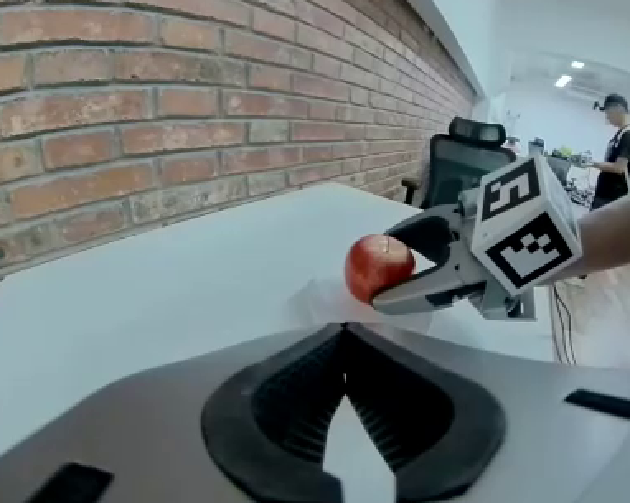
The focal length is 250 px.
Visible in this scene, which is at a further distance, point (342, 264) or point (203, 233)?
point (203, 233)

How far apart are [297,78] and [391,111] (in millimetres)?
523

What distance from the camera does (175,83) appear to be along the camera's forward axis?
0.319 meters

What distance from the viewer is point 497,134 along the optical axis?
1.071m

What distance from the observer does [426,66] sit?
917 millimetres

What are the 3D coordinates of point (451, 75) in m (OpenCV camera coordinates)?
(0.870, -1.132, 1.213)

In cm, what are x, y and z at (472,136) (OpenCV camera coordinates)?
(89.0, -63.9, 114.1)

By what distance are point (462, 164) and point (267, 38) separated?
3.956 feet

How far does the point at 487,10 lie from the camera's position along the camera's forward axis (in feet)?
3.256

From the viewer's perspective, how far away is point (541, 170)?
0.121 metres

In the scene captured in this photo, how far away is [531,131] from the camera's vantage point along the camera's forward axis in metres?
2.717

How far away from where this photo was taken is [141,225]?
0.384m

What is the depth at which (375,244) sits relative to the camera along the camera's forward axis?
25.0 cm

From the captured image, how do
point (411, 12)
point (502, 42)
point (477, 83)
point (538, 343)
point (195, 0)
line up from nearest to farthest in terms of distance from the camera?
point (538, 343) < point (195, 0) < point (411, 12) < point (477, 83) < point (502, 42)

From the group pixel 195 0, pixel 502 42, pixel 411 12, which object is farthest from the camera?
pixel 502 42

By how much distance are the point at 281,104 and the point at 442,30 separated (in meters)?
0.901

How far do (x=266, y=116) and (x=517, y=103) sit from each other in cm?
446.9

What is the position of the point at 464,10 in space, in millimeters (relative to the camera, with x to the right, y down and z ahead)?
(695, -1140, 722)

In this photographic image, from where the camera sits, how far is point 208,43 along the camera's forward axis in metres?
0.318

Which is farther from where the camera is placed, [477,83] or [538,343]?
[477,83]

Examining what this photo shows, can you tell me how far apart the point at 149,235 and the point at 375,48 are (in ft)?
2.628

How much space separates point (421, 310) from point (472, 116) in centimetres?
296.2

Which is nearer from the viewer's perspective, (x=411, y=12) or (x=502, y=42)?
(x=411, y=12)
